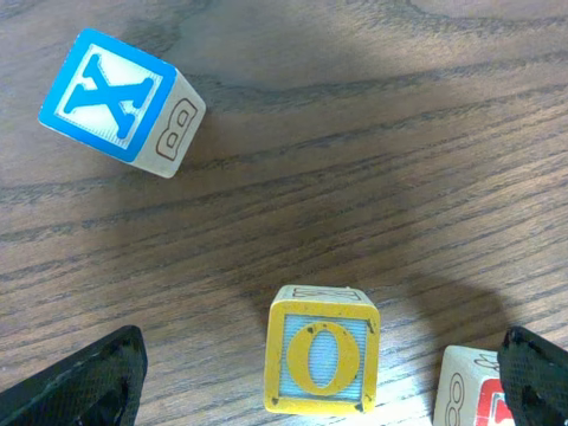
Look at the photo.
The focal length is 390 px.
Input: Compute the x-y correction (gripper frame, no approach) needed to point the gripper at the red-lettered cube near (473, 397).
Output: 4.5 cm right and 2.3 cm down in the gripper frame.
